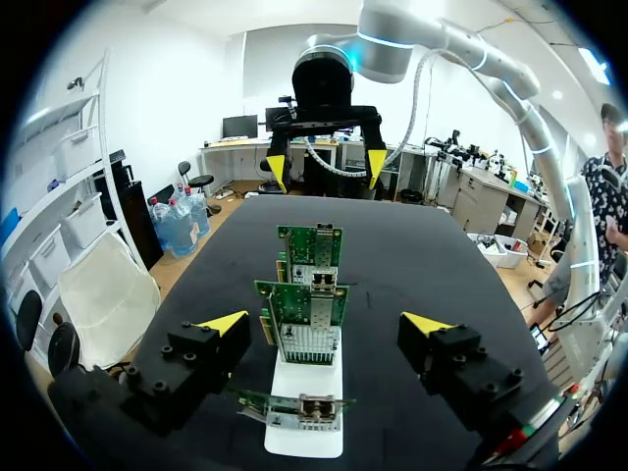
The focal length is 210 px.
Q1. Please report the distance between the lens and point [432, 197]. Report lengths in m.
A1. 2.400 m.

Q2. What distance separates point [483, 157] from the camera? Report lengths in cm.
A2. 153.3 cm.

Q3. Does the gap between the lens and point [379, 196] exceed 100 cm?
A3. yes

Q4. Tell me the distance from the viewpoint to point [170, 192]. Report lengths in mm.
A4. 1805 mm or so.

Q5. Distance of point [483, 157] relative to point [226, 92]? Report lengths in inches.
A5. Roughly 139.7 in.

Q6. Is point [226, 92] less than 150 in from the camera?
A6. yes

